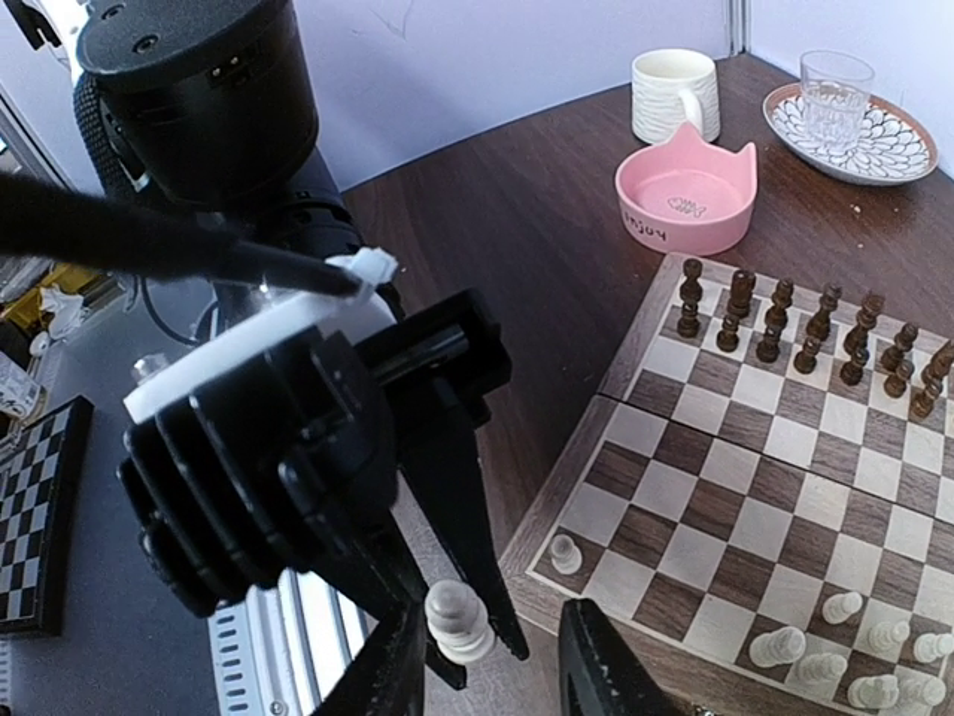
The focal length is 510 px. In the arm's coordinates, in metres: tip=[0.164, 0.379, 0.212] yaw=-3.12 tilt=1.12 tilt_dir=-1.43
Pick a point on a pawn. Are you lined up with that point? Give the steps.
Pawn: at (458, 625)
Where the gripper would land if it went straight down: (492, 625)
Error right in the picture ~ -0.012 m
Error up in the picture ~ 0.003 m
Picture right, in the arm's axes = (cos(yaw), sin(yaw)) = (cos(-3.12), sin(-3.12)) = (-1.000, -0.022)
Picture up, in the arm's axes = (-sin(yaw), cos(yaw)) = (0.022, -1.000)
Move = error right * picture right + error up * picture up = -0.012 * (-1.000, -0.022) + 0.003 * (0.022, -1.000) = (0.012, -0.003) m
Goal = tip + move = (0.164, 0.379) + (0.012, -0.003) = (0.176, 0.376) m
Distance to move = sqrt(0.012**2 + (-0.003)**2) = 0.012 m
Lined up (within 0.02 m)? 0.012 < 0.02, so yes
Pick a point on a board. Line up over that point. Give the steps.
Board: at (737, 491)
Where the gripper would land if it went straight down: (492, 625)
Error right in the picture ~ 0.101 m
Error up in the picture ~ 0.086 m
Picture right, in the arm's axes = (cos(yaw), sin(yaw)) = (cos(-3.12), sin(-3.12)) = (-1.000, -0.022)
Picture up, in the arm's axes = (-sin(yaw), cos(yaw)) = (0.022, -1.000)
Move = error right * picture right + error up * picture up = 0.101 * (-1.000, -0.022) + 0.086 * (0.022, -1.000) = (-0.099, -0.088) m
Goal = tip + move = (0.164, 0.379) + (-0.099, -0.088) = (0.065, 0.291) m
Distance to move = sqrt((-0.099)**2 + (-0.088)**2) = 0.132 m
Already lined up (within 0.02 m)? 0.132 >= 0.02, so no
